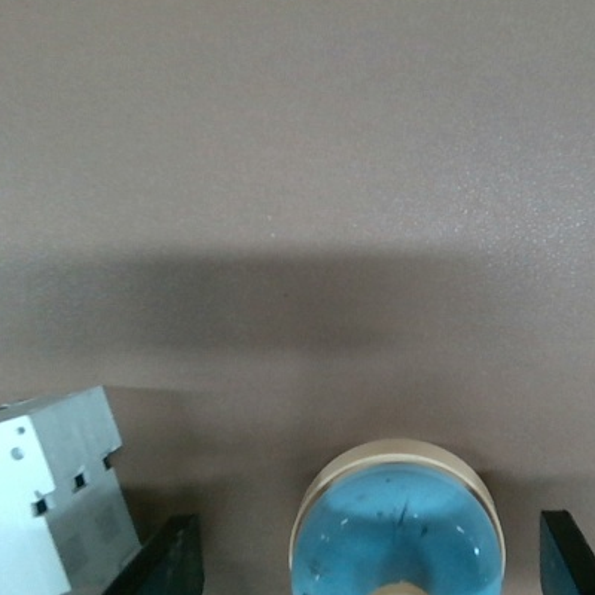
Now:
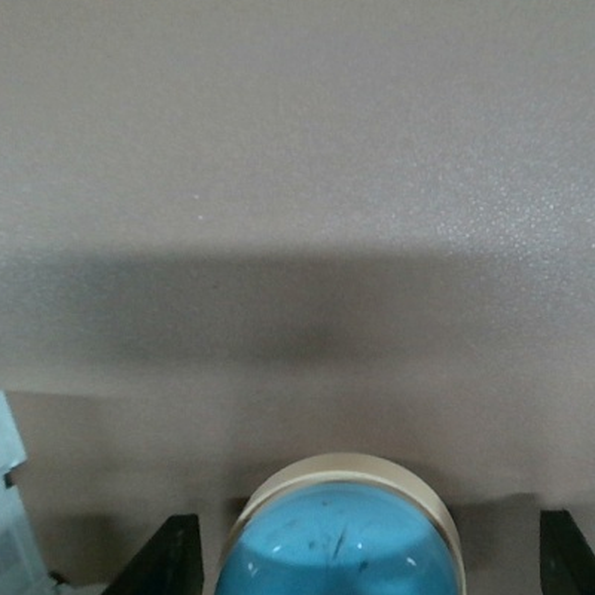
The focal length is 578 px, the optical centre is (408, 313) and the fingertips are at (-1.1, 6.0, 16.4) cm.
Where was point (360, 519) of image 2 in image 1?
[418, 494]
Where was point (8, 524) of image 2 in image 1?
[110, 500]
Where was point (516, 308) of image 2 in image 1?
[547, 313]
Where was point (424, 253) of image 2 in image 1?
[467, 265]
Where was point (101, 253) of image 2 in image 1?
[186, 266]
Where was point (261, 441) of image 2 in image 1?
[326, 428]
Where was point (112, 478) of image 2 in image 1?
[196, 460]
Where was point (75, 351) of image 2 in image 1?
[163, 351]
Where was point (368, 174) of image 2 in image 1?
[418, 197]
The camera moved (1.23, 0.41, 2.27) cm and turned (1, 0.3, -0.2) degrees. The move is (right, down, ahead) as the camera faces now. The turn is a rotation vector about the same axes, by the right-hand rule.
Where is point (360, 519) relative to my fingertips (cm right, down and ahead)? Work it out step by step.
In image 1: (418, 494)
Lens distortion: small
With the camera's turn undone = (418, 494) rotated by (-1, -0.3, 0.2) degrees = (414, 505)
Parallax in x = 414 - 360 = 54 px
Pixels from centre = 414 - 408 = 6 px
Depth = (focal length * move right - pixels from centre * move ahead) / parallax = (578 * 1.23 - 6 * 2.27) / 54 = (710.94 - 13.62) / 54 = 697.32 / 54 = 12.9 cm
Right of the camera = (x - centre x) * depth / focal length = (360 - 408) * 12.9 / 578 = -1.1 cm
Down from the camera = (y - centre y) * depth / focal length = (519 - 313) * 12.9 / 578 = 4.6 cm
From the fingertips = (right, down, depth) - fingertips = (-1.1, 4.6, 12.9) - (-1.1, 6.0, 16.4) = (0.0, -1.4, -3.5) cm
Between the fingers? maybe
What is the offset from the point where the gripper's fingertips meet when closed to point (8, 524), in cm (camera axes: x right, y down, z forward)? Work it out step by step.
In image 1: (110, 500)
Lens distortion: small
With the camera's turn undone = (110, 500) rotated by (-1, -0.3, 0.2) degrees = (104, 511)
Parallax in x = 104 - 8 = 96 px
Pixels from centre = 104 - 408 = -304 px
Depth = (focal length * move right - pixels from centre * move ahead) / parallax = (578 * 1.23 - (-304) * 2.27) / 96 = (710.94 - (-690.08)) / 96 = 1401.02 / 96 = 14.6 cm
Right of the camera = (x - centre x) * depth / focal length = (8 - 408) * 14.6 / 578 = -10.1 cm
Down from the camera = (y - centre y) * depth / focal length = (524 - 313) * 14.6 / 578 = 5.3 cm
From the fingertips = (right, down, depth) - fingertips = (-10.1, 5.3, 14.6) - (-1.1, 6.0, 16.4) = (-9.0, -0.7, -1.8) cm
Between the fingers? no
